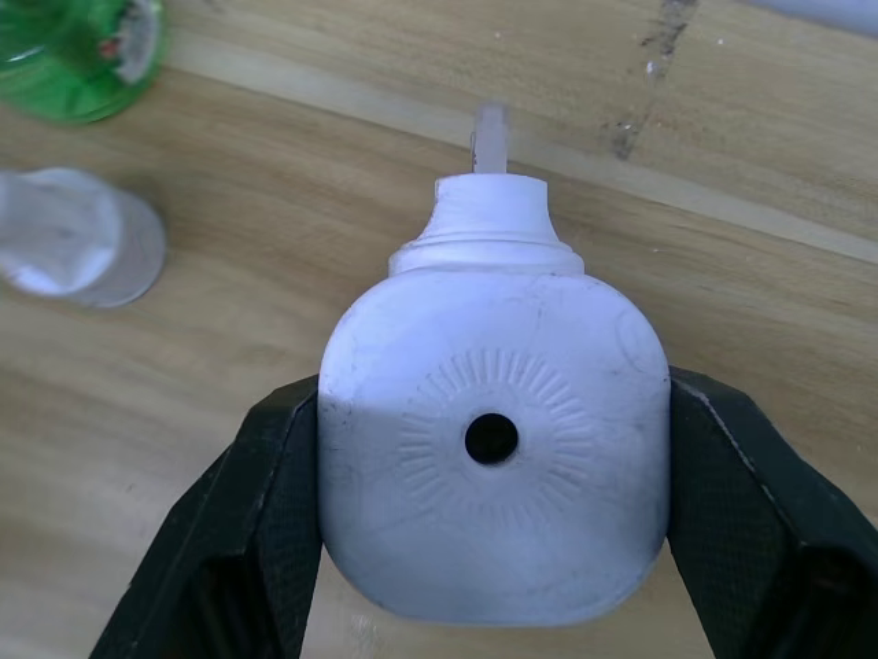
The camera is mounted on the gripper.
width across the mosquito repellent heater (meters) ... 0.055
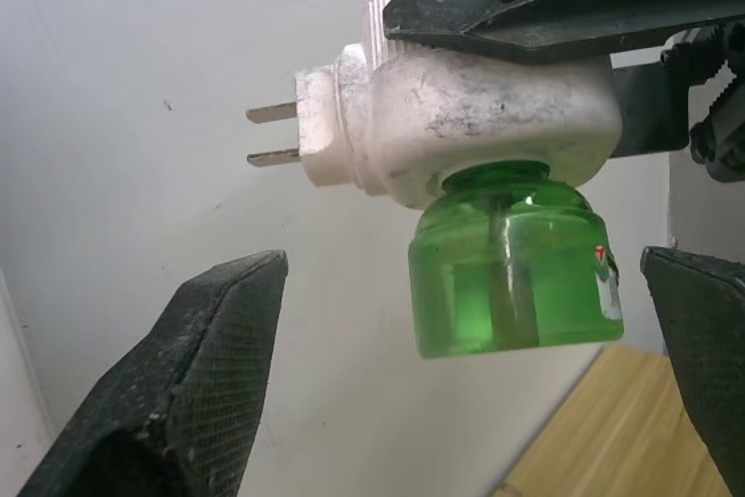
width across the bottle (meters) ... 0.040
